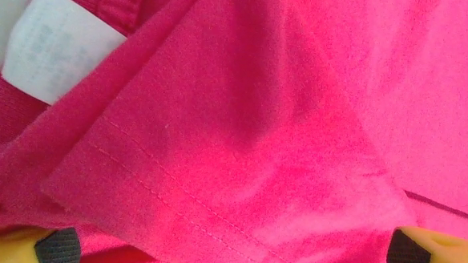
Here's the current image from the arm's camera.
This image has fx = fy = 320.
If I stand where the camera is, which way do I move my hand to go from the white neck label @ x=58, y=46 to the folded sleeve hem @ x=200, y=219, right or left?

right

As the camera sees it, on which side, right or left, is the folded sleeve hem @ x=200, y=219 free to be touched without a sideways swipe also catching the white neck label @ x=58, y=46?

right

